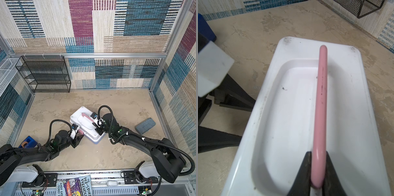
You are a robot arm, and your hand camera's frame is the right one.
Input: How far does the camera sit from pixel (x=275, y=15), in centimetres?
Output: 48.8 cm
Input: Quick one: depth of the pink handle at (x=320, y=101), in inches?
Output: 3.3 in
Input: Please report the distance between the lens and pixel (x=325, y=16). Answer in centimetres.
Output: 48.0 cm
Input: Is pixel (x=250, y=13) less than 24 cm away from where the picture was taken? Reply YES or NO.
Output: NO
